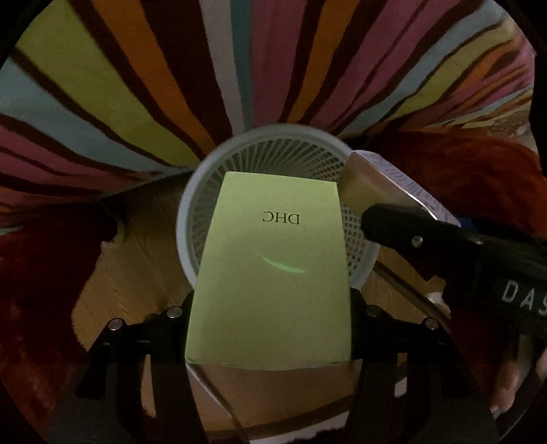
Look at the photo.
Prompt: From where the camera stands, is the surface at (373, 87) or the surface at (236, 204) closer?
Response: The surface at (236, 204).

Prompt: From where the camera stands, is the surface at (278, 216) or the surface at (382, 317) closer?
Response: The surface at (382, 317).

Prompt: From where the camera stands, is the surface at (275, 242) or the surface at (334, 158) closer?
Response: The surface at (275, 242).

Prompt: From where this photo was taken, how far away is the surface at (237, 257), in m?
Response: 0.084 m.

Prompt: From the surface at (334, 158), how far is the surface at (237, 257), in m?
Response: 0.207 m.

